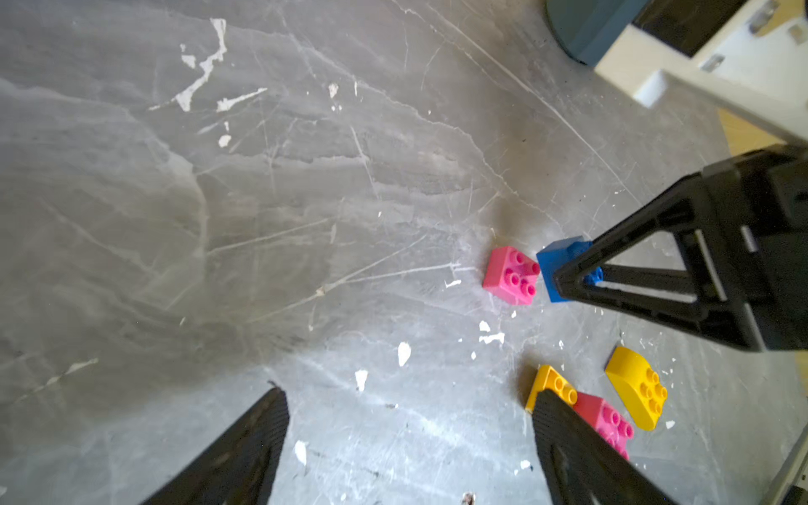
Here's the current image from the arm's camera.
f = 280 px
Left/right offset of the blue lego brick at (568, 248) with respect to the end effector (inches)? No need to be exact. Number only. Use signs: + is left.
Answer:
-4
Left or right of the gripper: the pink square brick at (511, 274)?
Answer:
right
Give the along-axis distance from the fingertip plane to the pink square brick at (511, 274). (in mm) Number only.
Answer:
107
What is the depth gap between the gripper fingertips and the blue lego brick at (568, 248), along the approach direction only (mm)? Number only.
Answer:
91
